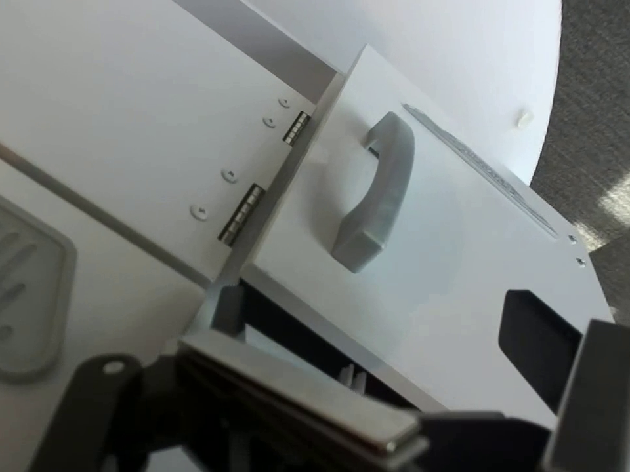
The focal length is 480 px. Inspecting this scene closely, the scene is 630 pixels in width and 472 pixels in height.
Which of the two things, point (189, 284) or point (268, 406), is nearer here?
point (268, 406)

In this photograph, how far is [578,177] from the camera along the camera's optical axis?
122.6 centimetres

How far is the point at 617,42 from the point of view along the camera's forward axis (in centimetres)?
105.1

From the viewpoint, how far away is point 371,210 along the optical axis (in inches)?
7.43

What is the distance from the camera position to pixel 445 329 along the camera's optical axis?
0.692 feet

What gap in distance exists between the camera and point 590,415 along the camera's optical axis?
9.2 centimetres

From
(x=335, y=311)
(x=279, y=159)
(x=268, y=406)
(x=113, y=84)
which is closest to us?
(x=268, y=406)

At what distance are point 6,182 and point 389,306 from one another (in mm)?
144

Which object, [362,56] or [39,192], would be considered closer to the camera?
[39,192]

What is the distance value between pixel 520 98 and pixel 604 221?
988 millimetres

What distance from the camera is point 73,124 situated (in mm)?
177

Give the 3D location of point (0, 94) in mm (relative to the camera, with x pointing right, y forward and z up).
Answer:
(-112, 166, 51)

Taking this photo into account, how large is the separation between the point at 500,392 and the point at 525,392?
20 mm

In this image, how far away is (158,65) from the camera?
239mm

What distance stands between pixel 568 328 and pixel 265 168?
0.483ft

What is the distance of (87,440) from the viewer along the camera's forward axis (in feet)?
0.284

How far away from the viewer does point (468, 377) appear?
200mm

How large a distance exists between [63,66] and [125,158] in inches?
2.12

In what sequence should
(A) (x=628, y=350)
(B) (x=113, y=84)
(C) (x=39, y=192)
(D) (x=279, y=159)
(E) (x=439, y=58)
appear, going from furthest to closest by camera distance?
(E) (x=439, y=58)
(D) (x=279, y=159)
(B) (x=113, y=84)
(C) (x=39, y=192)
(A) (x=628, y=350)

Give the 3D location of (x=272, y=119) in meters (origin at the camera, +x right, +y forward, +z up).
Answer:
(-0.024, 0.269, 0.065)

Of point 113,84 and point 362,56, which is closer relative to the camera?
point 113,84

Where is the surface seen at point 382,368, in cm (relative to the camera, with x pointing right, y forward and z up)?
(2.4, 17.5, -4.8)

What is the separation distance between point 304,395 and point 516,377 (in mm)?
165
